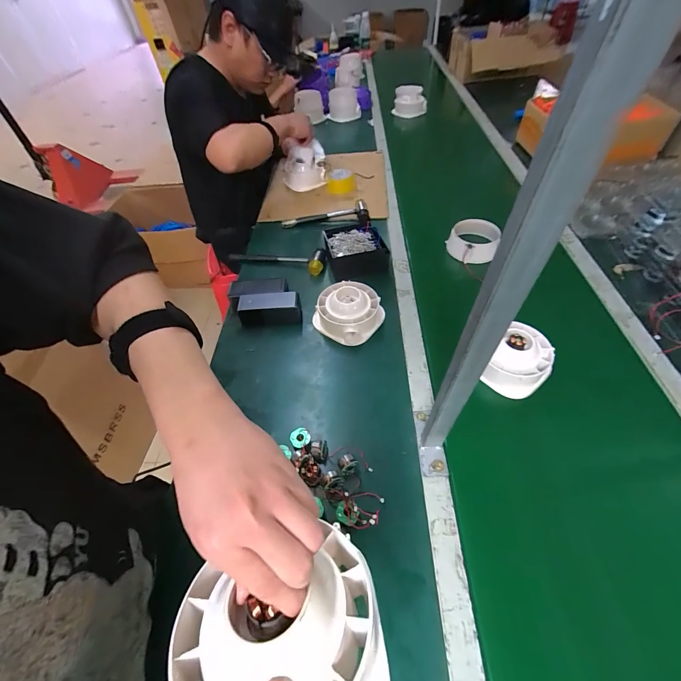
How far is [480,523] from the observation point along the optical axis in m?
0.534

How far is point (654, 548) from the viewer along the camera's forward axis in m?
0.456

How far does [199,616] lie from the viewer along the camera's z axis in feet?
0.758

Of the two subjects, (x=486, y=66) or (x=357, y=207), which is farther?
(x=486, y=66)

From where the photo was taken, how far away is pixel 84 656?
0.735 ft

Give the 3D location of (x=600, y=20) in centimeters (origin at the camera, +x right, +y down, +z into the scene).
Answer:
(11.4, -14.0, 14.2)

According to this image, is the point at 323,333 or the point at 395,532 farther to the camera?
the point at 323,333

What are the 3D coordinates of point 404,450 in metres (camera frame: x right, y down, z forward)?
(0.106, 0.179, 0.532)

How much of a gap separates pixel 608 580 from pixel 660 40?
0.606m

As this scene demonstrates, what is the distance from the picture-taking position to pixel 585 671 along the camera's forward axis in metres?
0.406

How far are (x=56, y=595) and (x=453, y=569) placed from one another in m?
0.422

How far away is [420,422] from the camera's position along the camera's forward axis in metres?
0.553

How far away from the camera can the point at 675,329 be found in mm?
636

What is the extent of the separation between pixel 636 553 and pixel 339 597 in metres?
0.498

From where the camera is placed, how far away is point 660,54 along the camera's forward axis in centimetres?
14.2

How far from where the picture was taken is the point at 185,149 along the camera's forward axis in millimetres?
942

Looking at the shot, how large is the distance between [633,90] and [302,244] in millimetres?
753

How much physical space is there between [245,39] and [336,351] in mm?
845

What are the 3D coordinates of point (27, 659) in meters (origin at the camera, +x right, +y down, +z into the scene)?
(-0.183, 0.186, 0.189)

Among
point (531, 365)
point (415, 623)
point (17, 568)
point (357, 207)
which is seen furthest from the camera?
point (357, 207)

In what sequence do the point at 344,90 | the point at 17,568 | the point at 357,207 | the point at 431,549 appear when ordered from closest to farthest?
the point at 17,568
the point at 431,549
the point at 357,207
the point at 344,90

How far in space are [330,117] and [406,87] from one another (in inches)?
14.52
